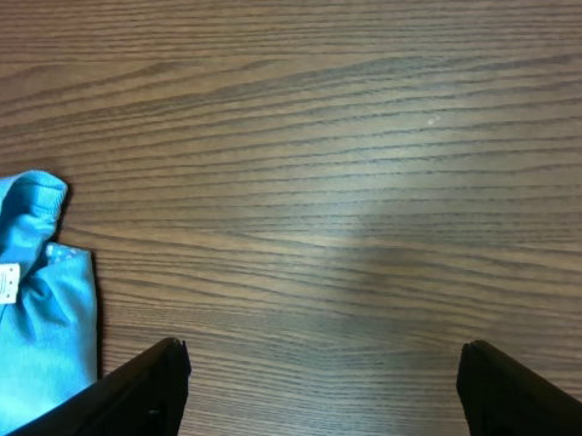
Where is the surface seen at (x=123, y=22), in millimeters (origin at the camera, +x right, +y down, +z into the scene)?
(-121, -142, 293)

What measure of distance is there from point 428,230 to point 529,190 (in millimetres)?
67

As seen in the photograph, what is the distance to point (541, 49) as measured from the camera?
230 millimetres

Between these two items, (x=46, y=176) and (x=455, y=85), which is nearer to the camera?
(x=455, y=85)

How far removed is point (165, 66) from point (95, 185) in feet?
0.335

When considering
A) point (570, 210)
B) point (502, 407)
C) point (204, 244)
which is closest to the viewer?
point (502, 407)

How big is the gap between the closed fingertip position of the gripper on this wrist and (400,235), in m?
0.173

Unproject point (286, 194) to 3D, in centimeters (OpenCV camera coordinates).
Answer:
(-0.2, -1.6, 27.0)

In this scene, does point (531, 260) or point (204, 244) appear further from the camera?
point (204, 244)

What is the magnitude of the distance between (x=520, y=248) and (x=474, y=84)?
4.28 inches

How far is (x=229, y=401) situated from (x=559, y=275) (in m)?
0.237

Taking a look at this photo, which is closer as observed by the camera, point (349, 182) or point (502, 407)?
point (502, 407)

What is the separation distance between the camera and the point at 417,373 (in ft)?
0.831

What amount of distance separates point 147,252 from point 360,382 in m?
0.176

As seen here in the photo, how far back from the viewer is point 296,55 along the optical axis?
0.870 ft

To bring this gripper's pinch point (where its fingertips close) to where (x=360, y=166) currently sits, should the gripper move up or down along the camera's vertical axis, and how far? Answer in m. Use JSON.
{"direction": "up", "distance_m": 0.069}

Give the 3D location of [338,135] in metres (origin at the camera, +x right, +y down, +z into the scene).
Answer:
(0.032, -0.055, 0.260)

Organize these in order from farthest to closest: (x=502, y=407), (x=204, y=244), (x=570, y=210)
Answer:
1. (x=204, y=244)
2. (x=570, y=210)
3. (x=502, y=407)

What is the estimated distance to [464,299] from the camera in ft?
0.805

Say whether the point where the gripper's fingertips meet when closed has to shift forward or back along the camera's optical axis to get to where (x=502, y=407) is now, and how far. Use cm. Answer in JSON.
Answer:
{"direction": "back", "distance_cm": 2.4}

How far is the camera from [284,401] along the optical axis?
0.901 ft

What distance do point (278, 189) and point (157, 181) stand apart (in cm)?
9.0

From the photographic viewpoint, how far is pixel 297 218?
26.8 centimetres

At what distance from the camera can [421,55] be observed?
0.810 feet

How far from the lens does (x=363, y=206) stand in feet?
0.847

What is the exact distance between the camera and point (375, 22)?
0.253 meters

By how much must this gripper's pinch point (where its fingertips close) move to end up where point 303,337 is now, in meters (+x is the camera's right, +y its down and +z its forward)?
(0.002, 0.047, 0.175)
